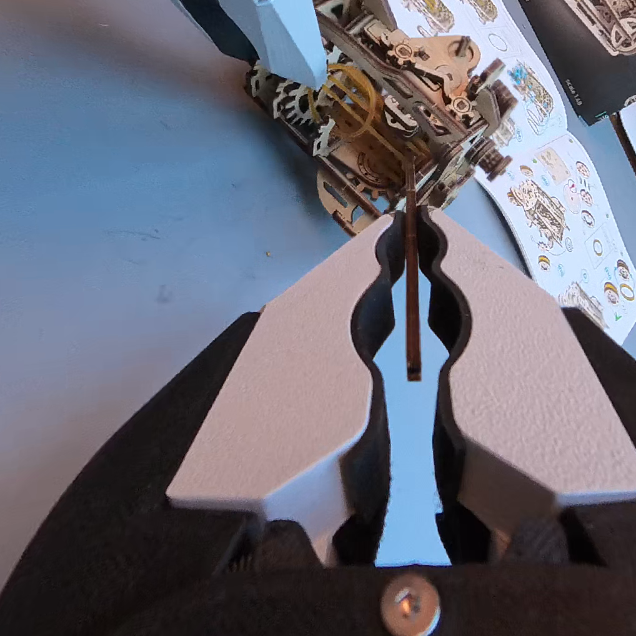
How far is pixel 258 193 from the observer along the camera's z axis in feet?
0.666

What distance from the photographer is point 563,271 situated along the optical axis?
0.298 metres

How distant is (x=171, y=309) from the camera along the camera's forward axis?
7.04 inches

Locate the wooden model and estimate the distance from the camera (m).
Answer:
(402, 105), 0.157 m

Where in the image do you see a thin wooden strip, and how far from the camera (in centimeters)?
(412,300), 12.7 centimeters

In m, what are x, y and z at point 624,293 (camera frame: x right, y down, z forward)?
(0.230, -0.018, 0.341)

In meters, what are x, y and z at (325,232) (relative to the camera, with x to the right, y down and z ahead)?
(0.005, -0.038, 0.215)

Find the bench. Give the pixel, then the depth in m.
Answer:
[13,111], 0.167 m

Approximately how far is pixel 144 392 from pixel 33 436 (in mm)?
28

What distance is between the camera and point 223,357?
0.091 meters

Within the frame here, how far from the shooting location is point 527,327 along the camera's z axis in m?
0.086

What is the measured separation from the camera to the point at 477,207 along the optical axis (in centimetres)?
27.2

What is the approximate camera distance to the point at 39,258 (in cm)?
16.3

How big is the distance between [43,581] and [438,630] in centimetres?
4.4

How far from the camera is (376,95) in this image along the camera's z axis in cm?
16.4
